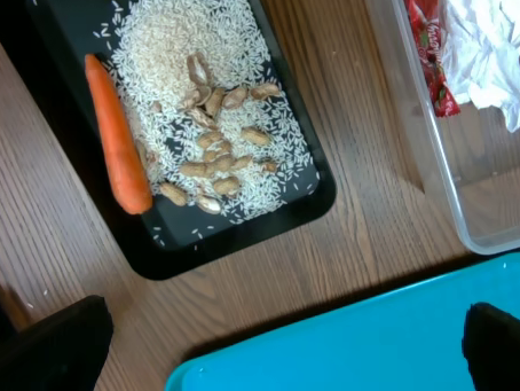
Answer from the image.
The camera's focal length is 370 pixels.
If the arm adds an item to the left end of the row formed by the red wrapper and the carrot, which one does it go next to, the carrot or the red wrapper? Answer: the carrot
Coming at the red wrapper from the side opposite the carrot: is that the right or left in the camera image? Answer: right
